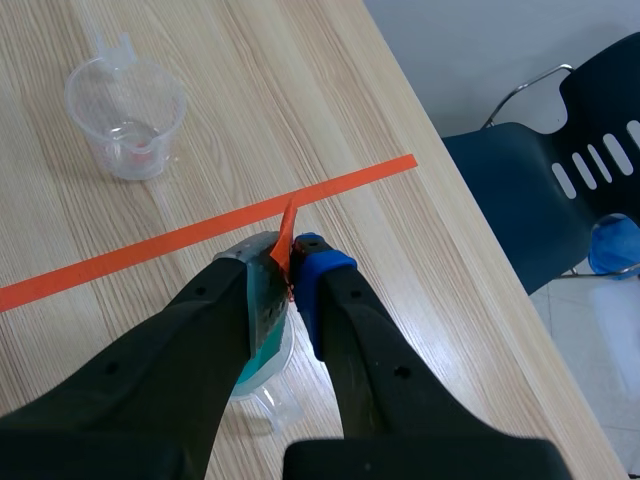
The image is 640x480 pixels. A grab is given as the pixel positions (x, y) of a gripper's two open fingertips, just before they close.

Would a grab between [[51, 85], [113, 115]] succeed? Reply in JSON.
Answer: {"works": true}

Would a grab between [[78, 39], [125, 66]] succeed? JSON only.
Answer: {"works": false, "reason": "finger_hits_object"}

